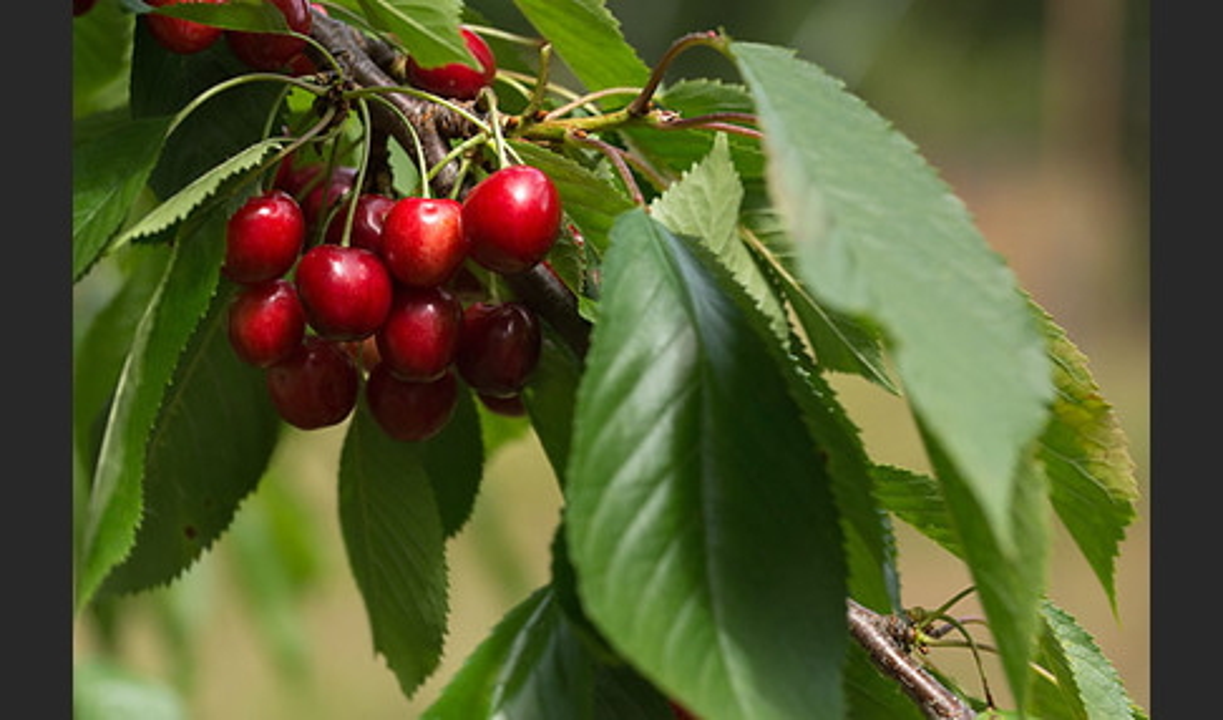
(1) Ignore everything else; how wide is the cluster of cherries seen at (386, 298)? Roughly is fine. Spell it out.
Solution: eight centimetres
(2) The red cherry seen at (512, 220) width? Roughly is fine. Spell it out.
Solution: two centimetres
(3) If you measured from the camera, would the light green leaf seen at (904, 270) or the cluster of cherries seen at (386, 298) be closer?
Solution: the light green leaf
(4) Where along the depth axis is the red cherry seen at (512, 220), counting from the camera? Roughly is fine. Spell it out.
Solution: forty-eight centimetres
